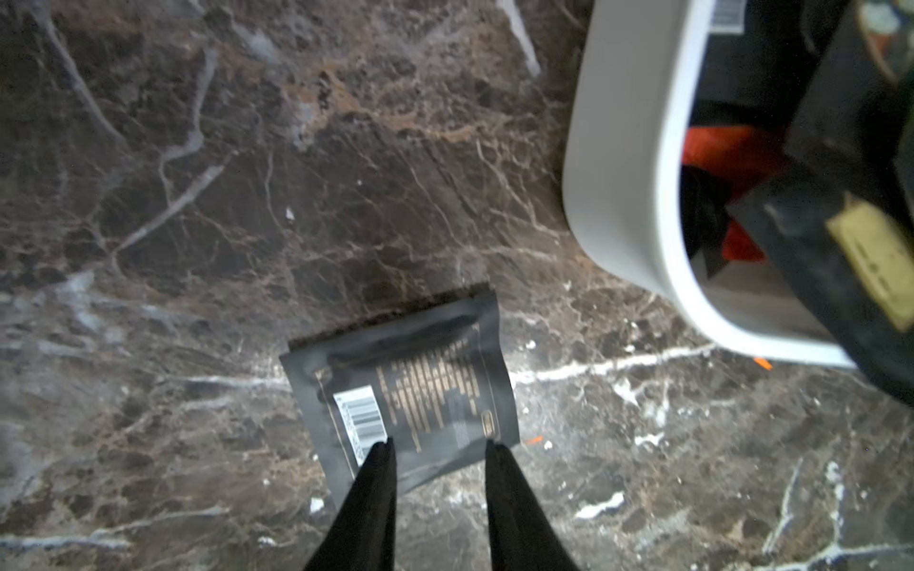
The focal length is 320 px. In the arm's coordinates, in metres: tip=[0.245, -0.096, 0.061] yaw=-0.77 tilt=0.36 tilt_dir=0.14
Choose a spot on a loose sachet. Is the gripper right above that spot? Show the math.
Loose sachet: at (416, 380)
Going straight down, the gripper lands at: (425, 384)
Gap right in the picture ≈ -0.004 m
Gap up in the picture ≈ 0.001 m
Picture right, in the arm's axes = (cos(yaw), sin(yaw)) = (cos(-0.77), sin(-0.77)) = (0.718, -0.696)
Picture up, in the arm's axes = (-sin(yaw), cos(yaw)) = (0.696, 0.718)
Move = gap right * picture right + gap up * picture up = -0.004 * (0.718, -0.696) + 0.001 * (0.696, 0.718) = (-0.002, 0.004) m
Target = tip + move = (0.245, -0.096) + (-0.002, 0.004) = (0.243, -0.092) m
Length of the move = sqrt((-0.002)^2 + 0.004^2) = 0.004 m
Lined up (within 0.02 m)? 0.004 < 0.02, so yes
